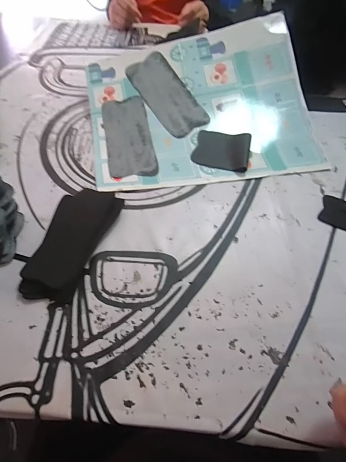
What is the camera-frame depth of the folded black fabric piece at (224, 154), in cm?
53.2
